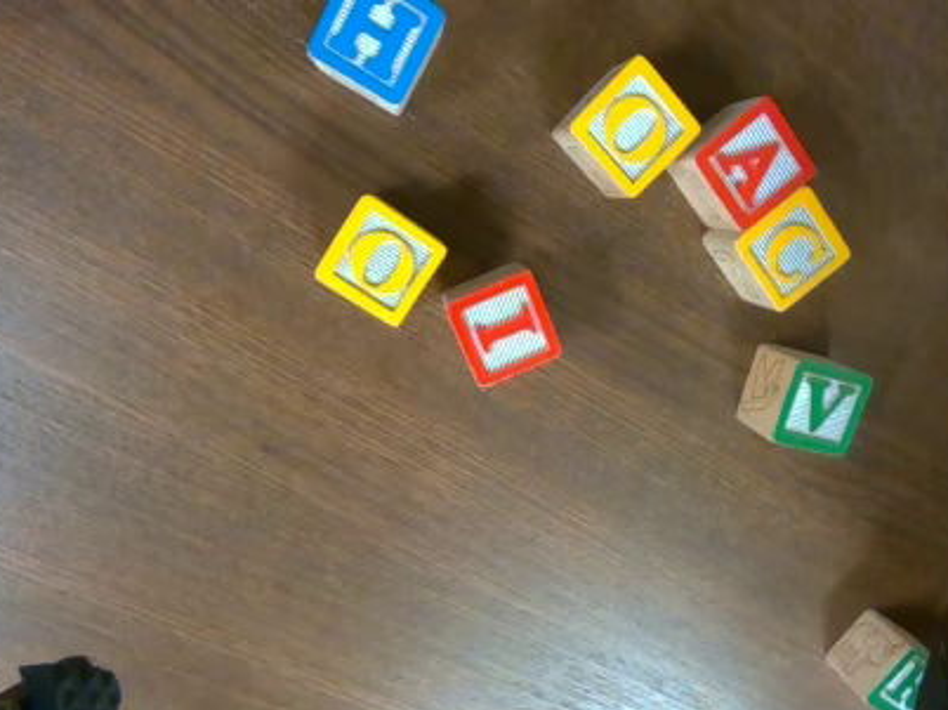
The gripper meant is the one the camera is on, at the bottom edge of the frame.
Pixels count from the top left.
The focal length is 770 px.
| the green-faced cube near (805, 399) forward separation from the jaw tips along the gripper's pointing direction | 7 inches. |
| the blue cube near (376, 38) forward separation from the jaw tips along the gripper's pointing direction | 7 inches. |
| the blue cube near (376, 38) left or right of hand | Left. |
| the green-faced cube near (805, 399) horizontal side vs hand | Right. |
